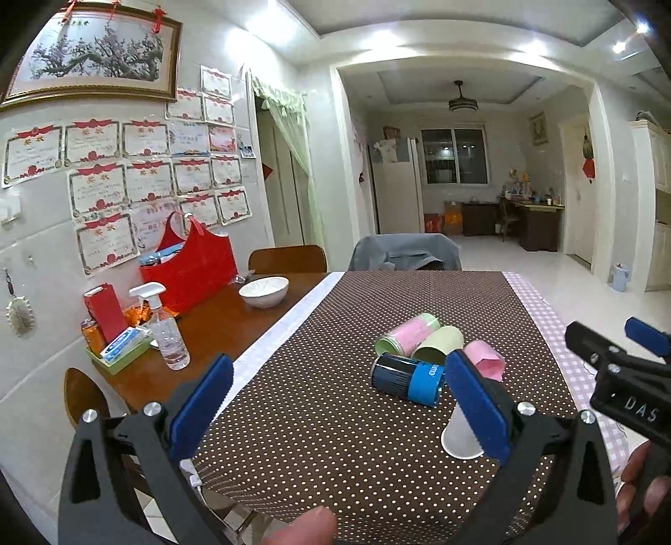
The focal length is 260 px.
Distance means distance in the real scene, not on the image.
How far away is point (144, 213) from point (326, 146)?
2014 mm

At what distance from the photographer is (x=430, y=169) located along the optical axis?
182.39 inches

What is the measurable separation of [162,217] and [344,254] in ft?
6.566

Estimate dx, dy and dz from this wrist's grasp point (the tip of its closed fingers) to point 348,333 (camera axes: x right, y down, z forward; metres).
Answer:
(0.027, 0.091, 0.479)

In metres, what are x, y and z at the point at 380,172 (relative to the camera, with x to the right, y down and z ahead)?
(0.684, -1.717, 3.795)

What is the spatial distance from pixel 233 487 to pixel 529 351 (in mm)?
584

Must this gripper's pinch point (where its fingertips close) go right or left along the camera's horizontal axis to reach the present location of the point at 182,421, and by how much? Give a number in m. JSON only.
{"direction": "left", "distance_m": 0.049}

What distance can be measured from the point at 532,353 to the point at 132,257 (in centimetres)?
133.1

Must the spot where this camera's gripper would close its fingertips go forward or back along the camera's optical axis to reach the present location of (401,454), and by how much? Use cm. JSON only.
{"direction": "forward", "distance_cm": 15.7}

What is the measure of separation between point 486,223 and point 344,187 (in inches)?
125.96

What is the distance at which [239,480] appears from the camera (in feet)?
0.853

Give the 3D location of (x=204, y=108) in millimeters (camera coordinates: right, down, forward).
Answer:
(-757, -984, 1082)

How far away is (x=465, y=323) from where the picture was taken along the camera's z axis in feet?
1.850

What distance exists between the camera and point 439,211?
4.830m

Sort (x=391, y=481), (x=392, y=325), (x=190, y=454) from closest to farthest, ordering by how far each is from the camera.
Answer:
(x=190, y=454) → (x=391, y=481) → (x=392, y=325)

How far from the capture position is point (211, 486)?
243 mm

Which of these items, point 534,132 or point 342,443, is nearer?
point 342,443

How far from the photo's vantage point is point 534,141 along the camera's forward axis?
3178 millimetres

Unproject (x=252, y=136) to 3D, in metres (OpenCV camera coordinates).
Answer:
(-0.599, -1.019, 1.543)

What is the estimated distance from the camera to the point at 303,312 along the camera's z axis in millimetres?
748

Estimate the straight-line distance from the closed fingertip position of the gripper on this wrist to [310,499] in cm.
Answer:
26.2

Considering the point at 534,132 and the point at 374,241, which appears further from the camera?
the point at 534,132

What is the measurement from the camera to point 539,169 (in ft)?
10.729

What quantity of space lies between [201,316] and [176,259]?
23.8 centimetres

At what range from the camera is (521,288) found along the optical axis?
26.79 inches

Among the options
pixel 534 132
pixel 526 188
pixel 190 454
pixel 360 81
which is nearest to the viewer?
pixel 190 454
